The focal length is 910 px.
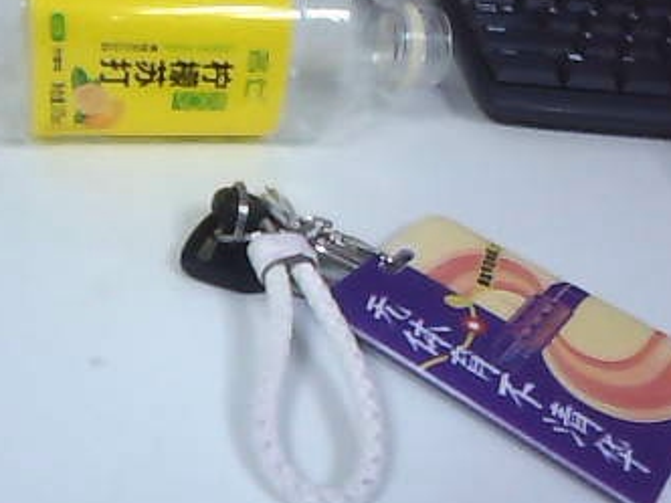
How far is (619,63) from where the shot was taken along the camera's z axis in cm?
38.9

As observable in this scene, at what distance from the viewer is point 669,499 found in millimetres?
226

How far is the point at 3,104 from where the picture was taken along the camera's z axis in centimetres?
28.9

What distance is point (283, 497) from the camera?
206mm

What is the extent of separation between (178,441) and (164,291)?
0.05 m

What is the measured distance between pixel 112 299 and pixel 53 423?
46 millimetres

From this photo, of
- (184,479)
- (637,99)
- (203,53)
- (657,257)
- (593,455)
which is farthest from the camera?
(637,99)

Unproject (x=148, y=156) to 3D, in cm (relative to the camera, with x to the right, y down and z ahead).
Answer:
(-6.4, -3.2, 30.8)

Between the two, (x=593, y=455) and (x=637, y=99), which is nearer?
(x=593, y=455)

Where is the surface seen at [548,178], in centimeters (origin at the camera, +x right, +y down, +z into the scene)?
(7.8, -2.7, 34.6)

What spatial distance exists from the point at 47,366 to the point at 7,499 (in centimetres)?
4.1

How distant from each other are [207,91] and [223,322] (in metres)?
0.09

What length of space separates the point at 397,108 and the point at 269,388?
17.7cm

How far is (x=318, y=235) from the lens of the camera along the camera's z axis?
0.911ft

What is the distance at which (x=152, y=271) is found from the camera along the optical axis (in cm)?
26.1

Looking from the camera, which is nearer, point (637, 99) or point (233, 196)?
point (233, 196)

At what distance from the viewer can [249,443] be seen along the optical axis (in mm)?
216

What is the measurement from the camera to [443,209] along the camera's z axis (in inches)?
12.51

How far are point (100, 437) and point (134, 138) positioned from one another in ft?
0.44

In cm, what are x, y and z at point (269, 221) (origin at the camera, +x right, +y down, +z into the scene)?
(-1.9, -0.9, 25.8)

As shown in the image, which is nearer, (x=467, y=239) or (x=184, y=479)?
(x=184, y=479)

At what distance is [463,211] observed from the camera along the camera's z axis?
0.32 meters

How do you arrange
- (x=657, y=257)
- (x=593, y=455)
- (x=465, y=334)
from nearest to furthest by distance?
1. (x=593, y=455)
2. (x=465, y=334)
3. (x=657, y=257)
